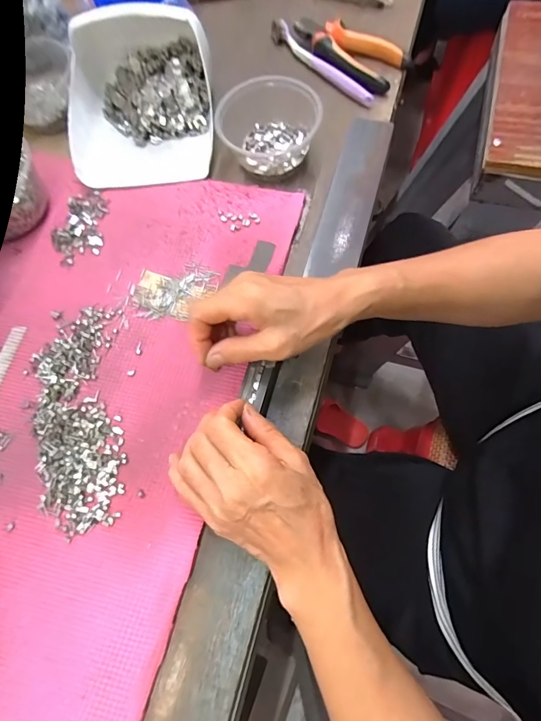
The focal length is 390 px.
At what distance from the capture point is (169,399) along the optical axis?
353 millimetres

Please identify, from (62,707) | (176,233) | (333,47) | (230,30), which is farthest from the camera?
(230,30)

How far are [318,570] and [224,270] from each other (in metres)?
0.274

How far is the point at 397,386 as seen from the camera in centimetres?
102.1

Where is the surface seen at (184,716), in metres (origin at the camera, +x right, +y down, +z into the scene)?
(-0.061, 0.253, 0.276)

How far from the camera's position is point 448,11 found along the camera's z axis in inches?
34.57

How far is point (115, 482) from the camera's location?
32.9 centimetres

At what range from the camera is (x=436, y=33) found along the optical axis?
2.998 feet

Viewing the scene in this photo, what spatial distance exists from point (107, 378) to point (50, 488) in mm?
101

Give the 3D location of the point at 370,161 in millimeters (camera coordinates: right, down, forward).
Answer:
(108, -213, 419)

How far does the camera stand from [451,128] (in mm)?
717

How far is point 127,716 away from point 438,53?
5.972ft

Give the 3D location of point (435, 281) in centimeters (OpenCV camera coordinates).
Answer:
(12.8, -6.1, 30.0)

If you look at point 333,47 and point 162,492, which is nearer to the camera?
point 162,492

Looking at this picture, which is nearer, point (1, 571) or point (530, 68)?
point (1, 571)

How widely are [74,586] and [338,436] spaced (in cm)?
77.0

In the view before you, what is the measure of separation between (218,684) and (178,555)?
9.4 centimetres

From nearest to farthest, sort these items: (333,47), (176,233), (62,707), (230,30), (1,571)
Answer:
(62,707)
(1,571)
(176,233)
(333,47)
(230,30)

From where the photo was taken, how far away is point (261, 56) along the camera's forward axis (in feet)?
1.706

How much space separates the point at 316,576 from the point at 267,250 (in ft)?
0.945

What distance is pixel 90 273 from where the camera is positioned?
0.407 metres

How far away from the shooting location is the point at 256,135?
446 millimetres
